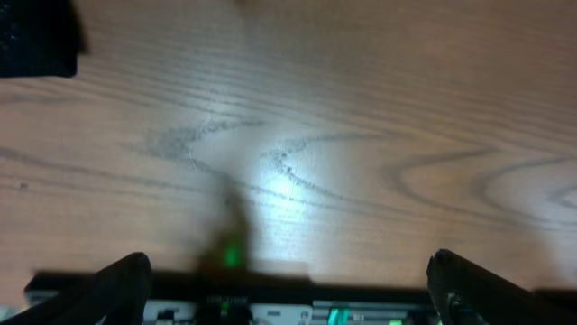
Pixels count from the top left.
1. quick check: the point at (507,134) or the point at (116,109) closer to cam?
point at (116,109)
2. what depth is the point at (201,187) at
Measure in inches. Digits only.
11
3. For this image, determine the depth of the point at (494,106). Measure in inches. Digits only.
10
4. Can you tell how far the point at (377,231) is from the camera, in inches? Digits only.
13
